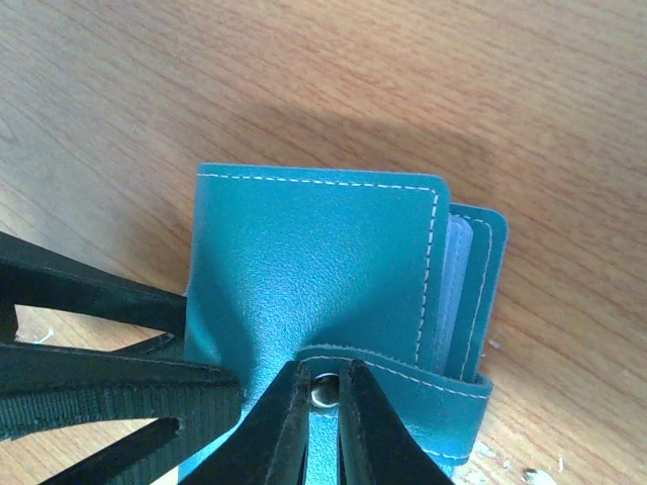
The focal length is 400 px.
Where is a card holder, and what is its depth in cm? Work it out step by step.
Pixel: (325, 268)
Opposite edges: (187, 300), (486, 329)
Size in pixels = √((486 - 187)² + (329 - 300)²) = 300 px
Real size ≈ 7.7 cm
Depth = focal length · real size / size in pixels = 400 · 7.7 / 300 = 10.3 cm
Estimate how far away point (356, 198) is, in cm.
9.3
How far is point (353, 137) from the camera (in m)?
0.109
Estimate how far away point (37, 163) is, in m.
0.152
